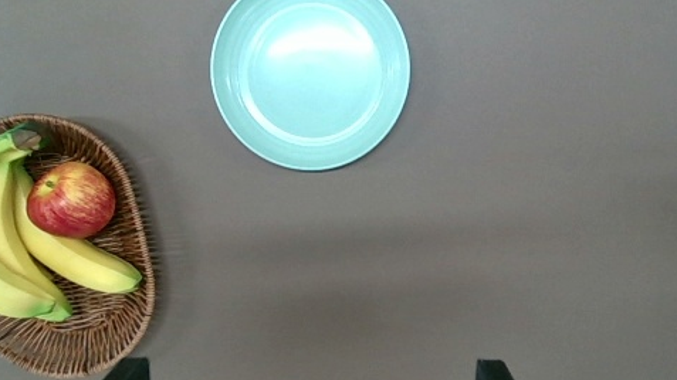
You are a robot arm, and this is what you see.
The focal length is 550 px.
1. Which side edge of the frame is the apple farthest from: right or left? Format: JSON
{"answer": "right"}
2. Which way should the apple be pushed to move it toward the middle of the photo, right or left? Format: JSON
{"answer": "right"}
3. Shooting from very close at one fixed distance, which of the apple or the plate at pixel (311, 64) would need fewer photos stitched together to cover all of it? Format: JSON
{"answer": "the apple"}
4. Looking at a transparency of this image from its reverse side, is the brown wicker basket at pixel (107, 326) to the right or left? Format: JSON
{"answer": "right"}
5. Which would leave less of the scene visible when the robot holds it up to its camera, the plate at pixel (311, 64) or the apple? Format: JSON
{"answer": "the plate"}
